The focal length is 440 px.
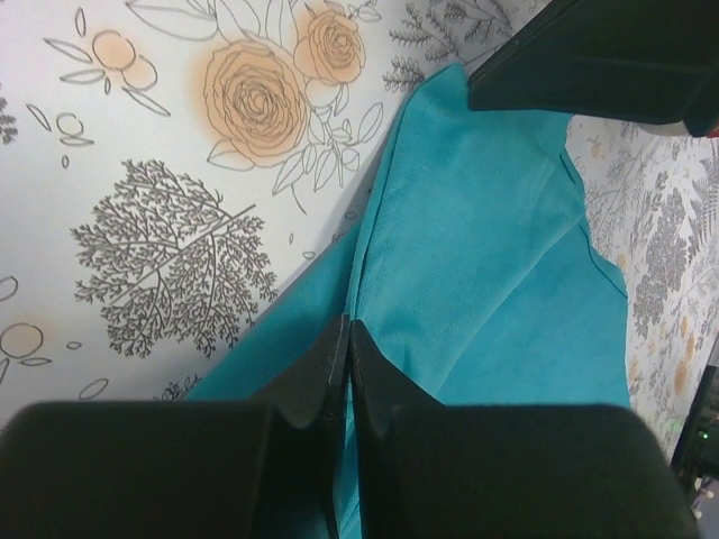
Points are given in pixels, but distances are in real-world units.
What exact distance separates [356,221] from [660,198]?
352 millimetres

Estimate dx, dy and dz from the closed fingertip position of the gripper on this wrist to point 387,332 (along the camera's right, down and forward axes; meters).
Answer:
(0.016, 0.006, 0.028)

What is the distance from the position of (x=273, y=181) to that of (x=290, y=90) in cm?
3.3

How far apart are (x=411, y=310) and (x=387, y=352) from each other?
2.1 centimetres

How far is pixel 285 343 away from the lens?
6.11 inches

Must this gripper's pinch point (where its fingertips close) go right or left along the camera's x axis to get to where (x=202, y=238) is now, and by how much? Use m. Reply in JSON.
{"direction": "left", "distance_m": 0.045}

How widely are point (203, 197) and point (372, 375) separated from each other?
0.270 feet

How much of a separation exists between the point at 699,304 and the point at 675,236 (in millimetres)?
127

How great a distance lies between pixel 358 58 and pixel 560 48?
2.93 inches

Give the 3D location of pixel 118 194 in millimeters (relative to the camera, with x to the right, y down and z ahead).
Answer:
(-66, -22, 124)

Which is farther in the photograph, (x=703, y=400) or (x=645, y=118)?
(x=703, y=400)

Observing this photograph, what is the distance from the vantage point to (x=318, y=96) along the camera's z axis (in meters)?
0.162

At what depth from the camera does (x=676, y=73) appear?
15.7cm

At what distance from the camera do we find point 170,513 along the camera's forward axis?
28 millimetres

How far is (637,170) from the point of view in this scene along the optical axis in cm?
35.5

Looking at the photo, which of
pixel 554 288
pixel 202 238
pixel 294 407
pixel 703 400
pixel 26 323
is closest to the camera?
pixel 294 407

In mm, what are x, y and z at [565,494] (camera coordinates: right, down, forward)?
(14, 15, 29)

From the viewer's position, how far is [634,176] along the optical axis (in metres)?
0.351

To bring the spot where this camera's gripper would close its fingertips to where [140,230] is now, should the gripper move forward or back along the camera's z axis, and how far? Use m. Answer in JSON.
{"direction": "back", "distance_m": 0.022}

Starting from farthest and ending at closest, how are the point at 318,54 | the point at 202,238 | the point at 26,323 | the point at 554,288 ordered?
the point at 554,288, the point at 318,54, the point at 202,238, the point at 26,323

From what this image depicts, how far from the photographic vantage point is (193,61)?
0.134m

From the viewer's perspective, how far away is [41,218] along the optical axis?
11.3 cm

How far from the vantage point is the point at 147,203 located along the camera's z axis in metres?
0.128

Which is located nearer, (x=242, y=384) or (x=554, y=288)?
(x=242, y=384)

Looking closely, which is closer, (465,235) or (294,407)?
(294,407)

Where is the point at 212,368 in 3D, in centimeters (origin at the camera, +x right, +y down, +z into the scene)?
(-4.5, 3.1, 14.4)

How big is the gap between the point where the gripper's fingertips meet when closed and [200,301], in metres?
0.048
